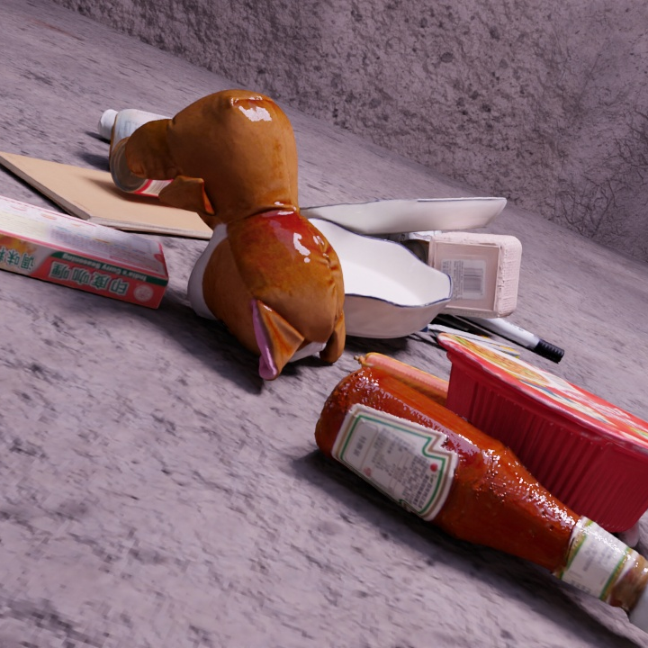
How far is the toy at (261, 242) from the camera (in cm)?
57.1
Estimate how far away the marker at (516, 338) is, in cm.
92.9
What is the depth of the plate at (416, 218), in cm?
92.3
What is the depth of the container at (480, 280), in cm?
85.9
